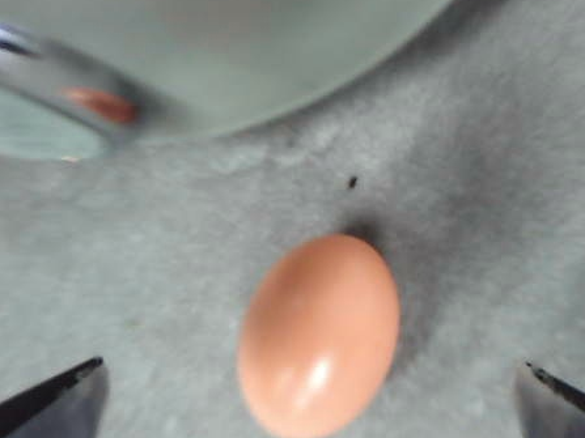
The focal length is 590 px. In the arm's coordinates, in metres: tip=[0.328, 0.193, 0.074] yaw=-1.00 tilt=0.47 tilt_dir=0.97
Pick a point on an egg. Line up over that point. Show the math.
Egg: pixel (321, 336)
Where the gripper would land: (333, 367)
Gap right in the image ≈ -0.002 m
Gap up in the image ≈ 0.007 m
Image right, in the arm's axes = (cos(yaw), sin(yaw)) = (cos(-1.00), sin(-1.00)) = (0.540, -0.841)
Image up, in the arm's axes = (-sin(yaw), cos(yaw)) = (0.841, 0.540)
Move = gap right * image right + gap up * image up = -0.002 * (0.540, -0.841) + 0.007 * (0.841, 0.540) = (0.005, 0.005) m
Goal = tip + move = (0.328, 0.193) + (0.005, 0.005) = (0.333, 0.198) m
Distance to move = sqrt(0.005^2 + 0.005^2) = 0.007 m
Lined up before moving (within 0.02 m)? 0.007 < 0.02, so yes
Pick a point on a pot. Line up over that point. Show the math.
Pot: pixel (287, 29)
Where the gripper would land: (333, 367)
Gap right in the image ≈ -0.001 m
Gap up in the image ≈ 0.066 m
Image right, in the arm's axes = (cos(yaw), sin(yaw)) = (cos(-1.00), sin(-1.00)) = (0.540, -0.841)
Image up, in the arm's axes = (-sin(yaw), cos(yaw)) = (0.841, 0.540)
Move = gap right * image right + gap up * image up = -0.001 * (0.540, -0.841) + 0.066 * (0.841, 0.540) = (0.055, 0.036) m
Goal = tip + move = (0.328, 0.193) + (0.055, 0.036) = (0.383, 0.229) m
Distance to move = sqrt(0.055^2 + 0.036^2) = 0.066 m
Lined up before moving (within 0.02 m)? 0.066 >= 0.02, so no
